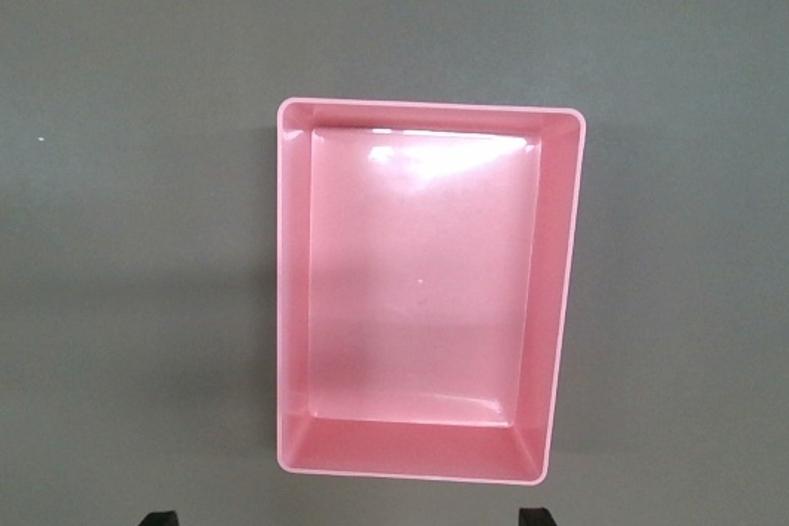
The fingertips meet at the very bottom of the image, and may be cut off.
Query: Is the pink bin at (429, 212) further left than the gripper is?
1) Yes 2) No
Result: 2
Query: In gripper-forward terms, how far away is the pink bin from the tips?
1) 70 cm 2) 41 cm
Result: 2
